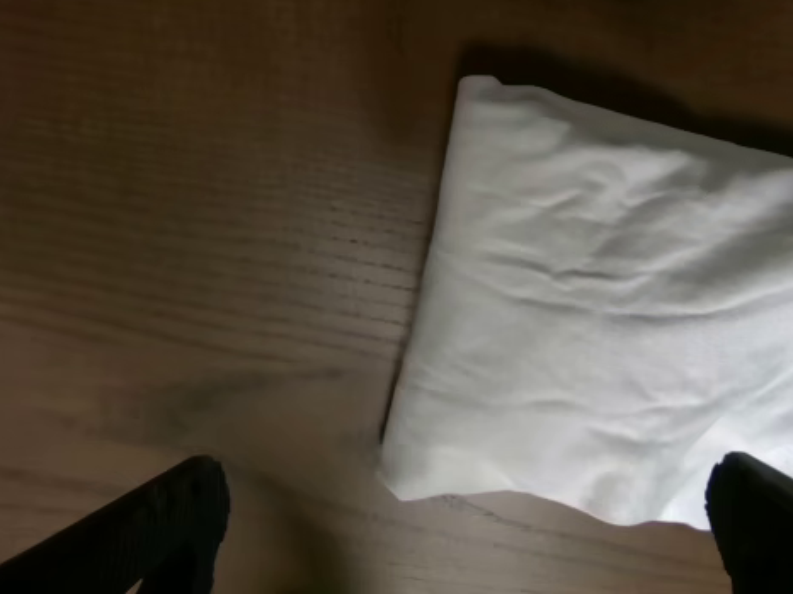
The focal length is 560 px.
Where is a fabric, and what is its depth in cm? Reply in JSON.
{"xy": [701, 298], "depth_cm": 16.8}
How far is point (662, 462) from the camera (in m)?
0.193
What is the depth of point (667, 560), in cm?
25.3
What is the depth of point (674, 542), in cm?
24.9
